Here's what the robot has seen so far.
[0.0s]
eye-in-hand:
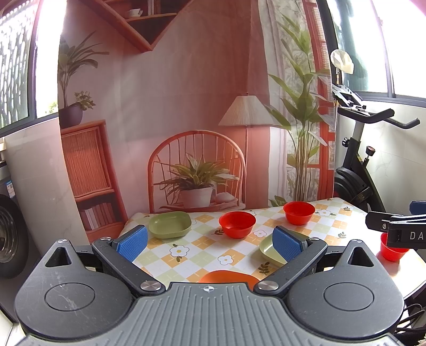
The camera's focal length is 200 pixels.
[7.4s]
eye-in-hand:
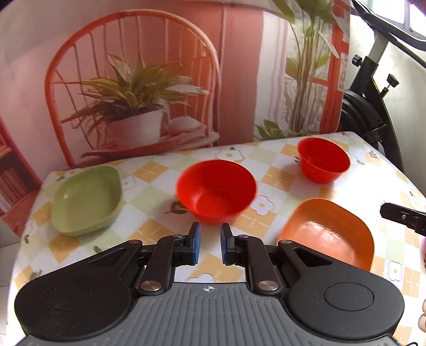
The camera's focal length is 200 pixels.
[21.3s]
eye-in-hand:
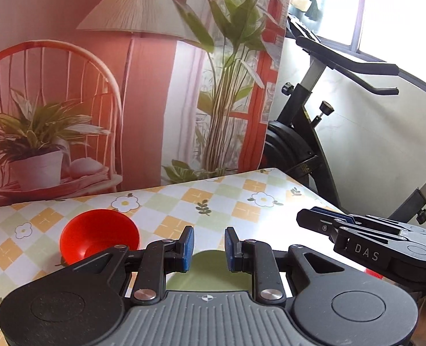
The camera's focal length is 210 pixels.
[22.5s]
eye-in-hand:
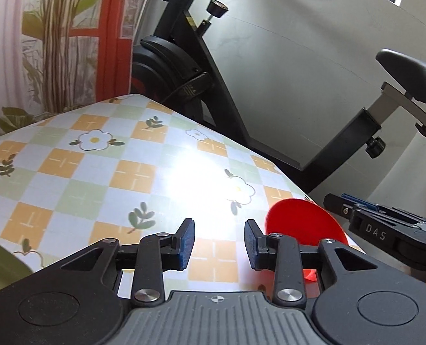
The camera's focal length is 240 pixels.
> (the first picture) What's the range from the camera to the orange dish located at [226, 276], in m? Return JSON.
{"answer_m": 0.422}
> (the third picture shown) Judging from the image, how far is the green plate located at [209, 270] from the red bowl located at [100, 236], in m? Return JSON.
{"answer_m": 0.180}
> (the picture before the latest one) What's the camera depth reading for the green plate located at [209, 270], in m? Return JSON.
{"answer_m": 0.290}
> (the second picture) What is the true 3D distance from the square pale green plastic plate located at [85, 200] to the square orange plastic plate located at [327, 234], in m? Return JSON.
{"answer_m": 0.433}
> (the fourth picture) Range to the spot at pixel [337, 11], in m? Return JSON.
{"answer_m": 0.583}
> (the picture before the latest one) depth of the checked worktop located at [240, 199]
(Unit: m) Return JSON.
{"answer_m": 0.490}
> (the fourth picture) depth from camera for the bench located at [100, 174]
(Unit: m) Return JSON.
{"answer_m": 0.302}
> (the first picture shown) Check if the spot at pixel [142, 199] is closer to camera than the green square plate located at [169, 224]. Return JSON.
{"answer": false}
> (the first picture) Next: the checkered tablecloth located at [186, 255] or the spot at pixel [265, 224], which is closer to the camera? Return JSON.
{"answer": "checkered tablecloth located at [186, 255]"}
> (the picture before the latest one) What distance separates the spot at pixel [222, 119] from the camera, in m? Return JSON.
{"answer_m": 0.636}
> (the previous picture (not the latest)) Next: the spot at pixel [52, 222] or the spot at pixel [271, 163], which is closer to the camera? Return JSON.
{"answer": "spot at pixel [52, 222]"}
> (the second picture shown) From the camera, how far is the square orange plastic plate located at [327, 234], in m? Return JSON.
{"answer_m": 0.264}
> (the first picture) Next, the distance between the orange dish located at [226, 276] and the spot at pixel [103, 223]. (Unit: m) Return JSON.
{"answer_m": 0.644}
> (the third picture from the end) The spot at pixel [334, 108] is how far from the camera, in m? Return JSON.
{"answer_m": 0.607}
